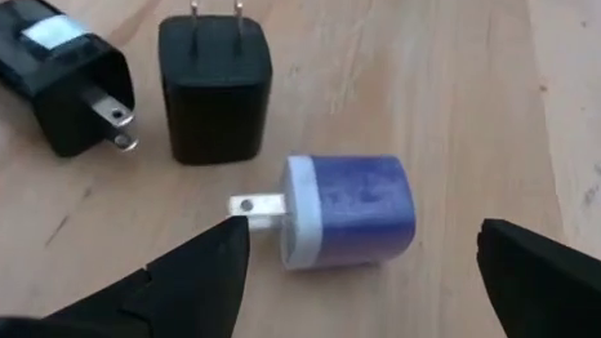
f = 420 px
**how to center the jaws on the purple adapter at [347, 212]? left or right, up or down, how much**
Left 0.3 centimeters / up 0.4 centimeters.

